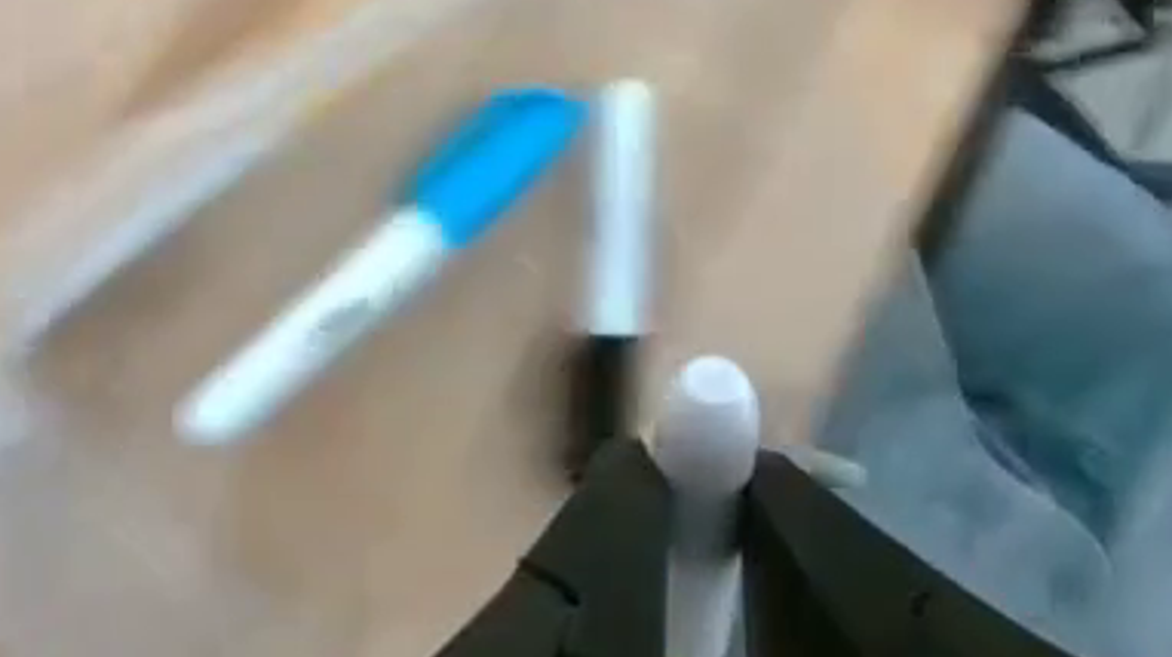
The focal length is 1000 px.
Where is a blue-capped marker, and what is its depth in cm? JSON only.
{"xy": [507, 142], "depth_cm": 17.5}
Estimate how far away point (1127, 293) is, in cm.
67.3
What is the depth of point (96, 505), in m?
0.158
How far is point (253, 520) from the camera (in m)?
0.175
